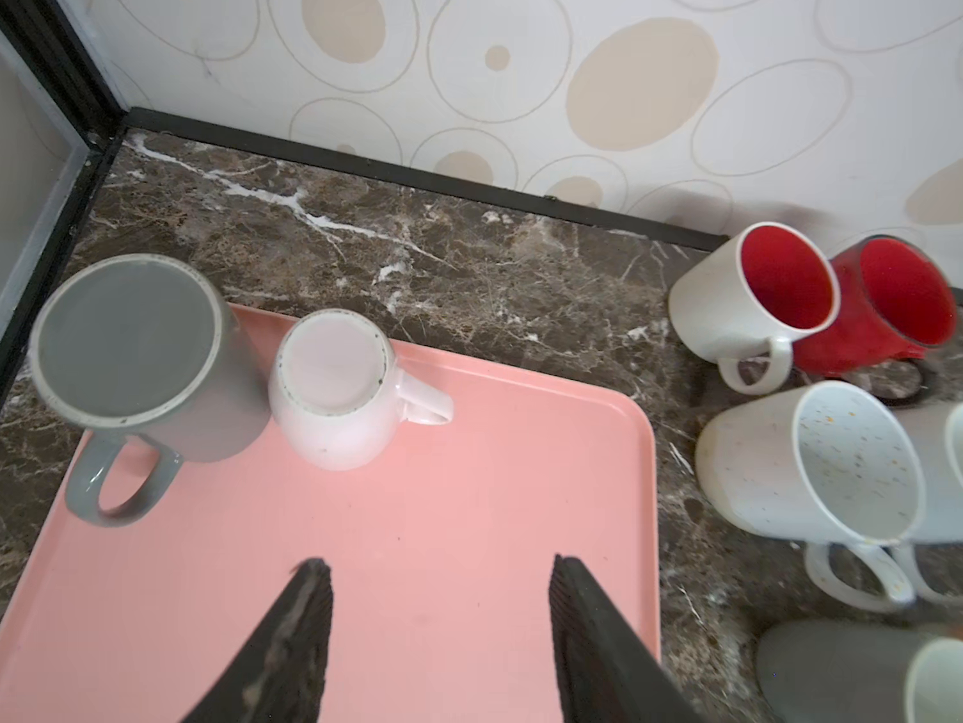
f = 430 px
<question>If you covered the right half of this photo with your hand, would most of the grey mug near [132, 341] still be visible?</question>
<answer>Yes</answer>
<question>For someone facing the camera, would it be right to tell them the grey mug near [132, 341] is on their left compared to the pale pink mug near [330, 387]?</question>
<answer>No</answer>
